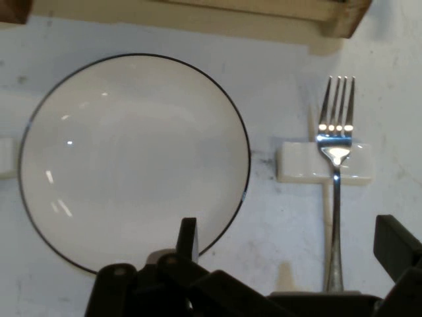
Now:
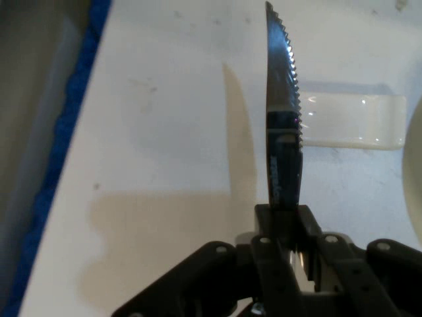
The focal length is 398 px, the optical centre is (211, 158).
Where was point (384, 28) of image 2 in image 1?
[10, 94]
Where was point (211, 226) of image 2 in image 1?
out of view
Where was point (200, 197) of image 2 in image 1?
out of view
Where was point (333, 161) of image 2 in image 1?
out of view
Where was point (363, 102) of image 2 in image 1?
out of view
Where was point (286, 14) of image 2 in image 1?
out of view
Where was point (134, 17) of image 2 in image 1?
out of view
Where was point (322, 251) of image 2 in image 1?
on the gripper
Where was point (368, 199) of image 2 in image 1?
[3, 216]
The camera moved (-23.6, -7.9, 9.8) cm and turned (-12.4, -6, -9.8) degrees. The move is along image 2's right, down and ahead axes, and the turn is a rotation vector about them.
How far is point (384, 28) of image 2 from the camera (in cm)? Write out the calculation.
Same point in image 1: (10, 94)
Lens distortion: small
Corrected for the turn = (10, 94) rotated by (12.4, 6, 9.8) degrees = (69, -25)
Disparity in x = 69 − 384 = -315 px
Pixels from centre = 69 − 211 = -142 px
Depth = (focal length × move right − pixels from centre × move ahead) / disparity = (398 × (-23.6) − (-142) × 9.8) / (-315) = (-9392.8 − (-1391.6)) / (-315) = -8001.2 / (-315) = 25.4 cm
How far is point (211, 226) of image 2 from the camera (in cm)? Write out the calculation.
Same point in image 1: out of view, so can't triangulate
Estimated depth ≈ 26.4 cm
